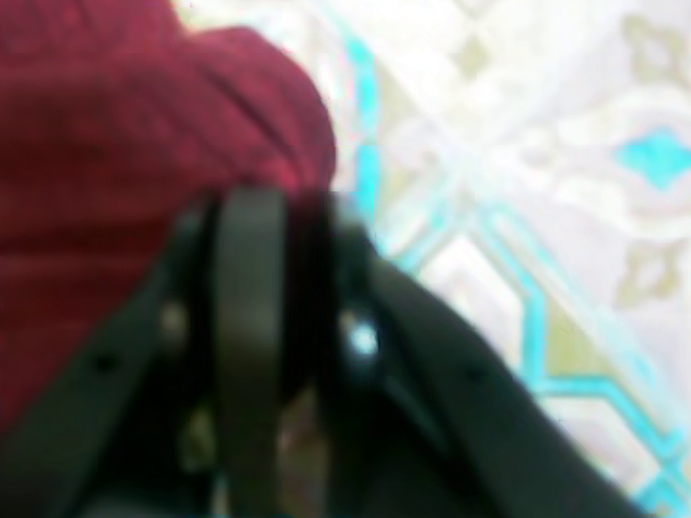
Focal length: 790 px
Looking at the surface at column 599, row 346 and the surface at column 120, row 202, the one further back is the surface at column 599, row 346.
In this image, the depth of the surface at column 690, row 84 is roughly 0.172m.
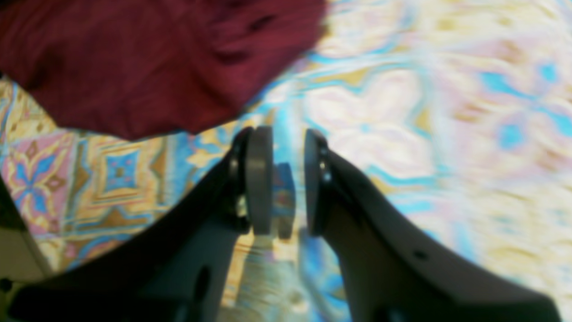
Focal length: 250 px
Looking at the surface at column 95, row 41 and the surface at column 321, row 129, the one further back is the surface at column 95, row 41.
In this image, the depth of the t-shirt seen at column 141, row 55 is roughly 0.181m.
